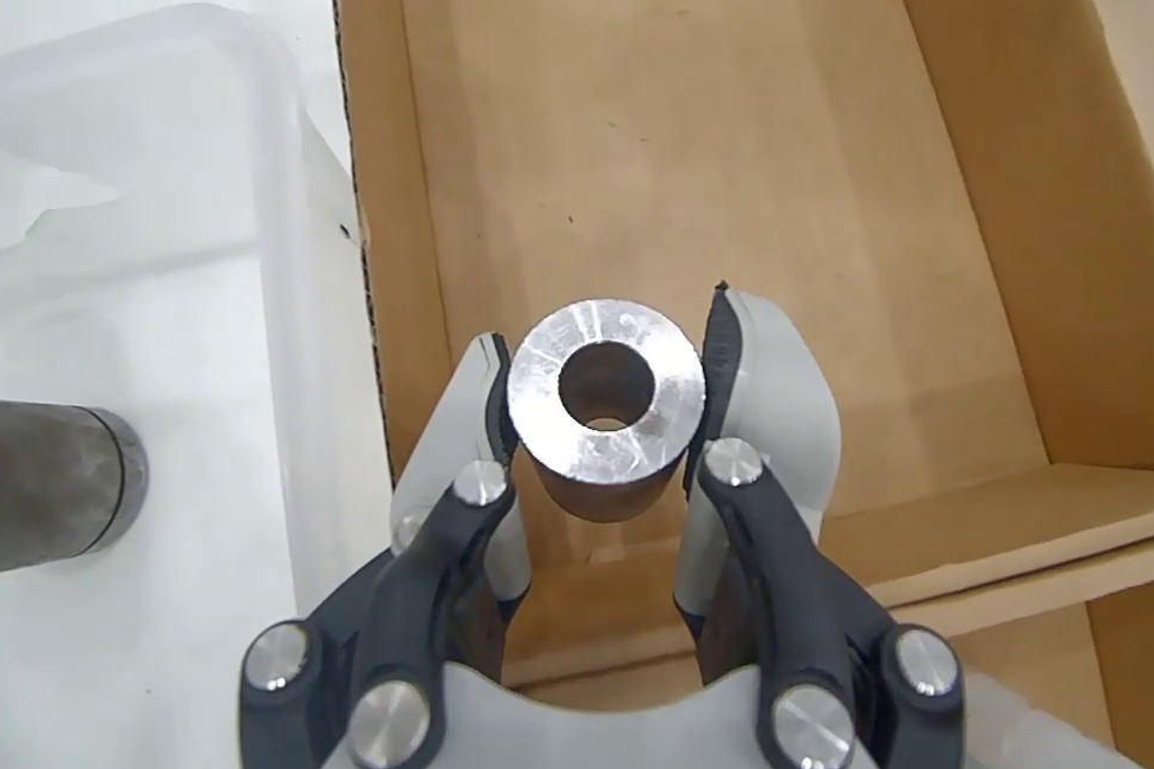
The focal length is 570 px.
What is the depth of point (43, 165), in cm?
14.9
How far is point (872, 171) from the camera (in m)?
0.212
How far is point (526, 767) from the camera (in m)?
0.055
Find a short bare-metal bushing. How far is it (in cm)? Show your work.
Pixel: (595, 462)
Endpoints: (514, 357), (684, 450)
Size in the image = √((684 − 514)² + (450 − 357)²) = 194 px
Real size ≈ 3.7 cm
Depth = focal length × real size ÷ size in the image = 570 × 3.7 ÷ 194 = 10.9 cm
